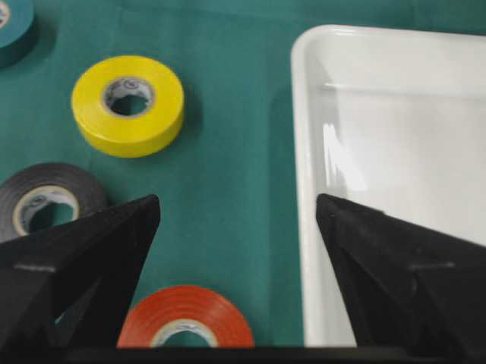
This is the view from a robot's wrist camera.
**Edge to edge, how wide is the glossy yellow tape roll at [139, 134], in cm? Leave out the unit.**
7.2

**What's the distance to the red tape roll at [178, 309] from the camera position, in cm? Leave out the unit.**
26.5

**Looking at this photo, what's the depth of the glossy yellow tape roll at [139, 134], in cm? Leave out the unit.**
31.4

